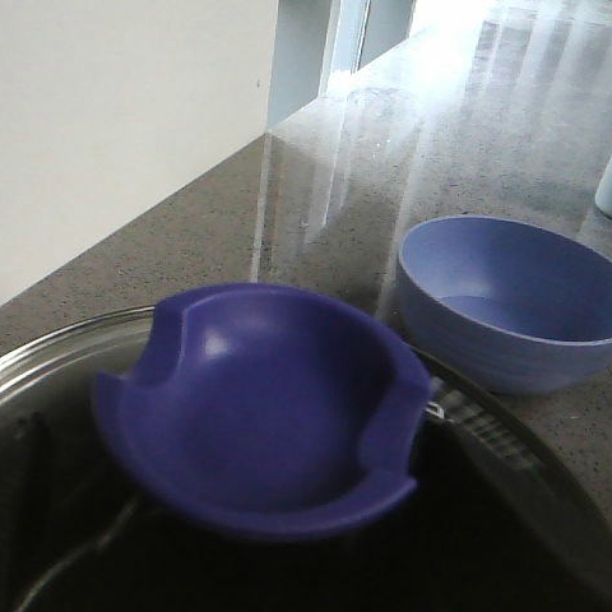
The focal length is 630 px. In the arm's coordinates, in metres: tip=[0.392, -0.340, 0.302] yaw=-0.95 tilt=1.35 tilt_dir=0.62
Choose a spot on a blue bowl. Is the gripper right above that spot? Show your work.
Blue bowl: pixel (524, 309)
Going straight down, the gripper lands at: (235, 459)
Error right in the image ≈ 0.215 m
Error up in the image ≈ 0.289 m
Image right, in the arm's axes = (cos(yaw), sin(yaw)) = (cos(-0.95), sin(-0.95)) = (0.582, -0.813)
Image up, in the arm's axes = (-sin(yaw), cos(yaw)) = (0.813, 0.582)
Move = error right * image right + error up * image up = 0.215 * (0.582, -0.813) + 0.289 * (0.813, 0.582) = (0.360, -0.007) m
Target = tip + move = (0.392, -0.340) + (0.360, -0.007) = (0.752, -0.347) m
Distance to move = sqrt(0.360^2 + (-0.007)^2) = 0.360 m
Lined up (within 0.02 m)? 0.360 >= 0.02, so no
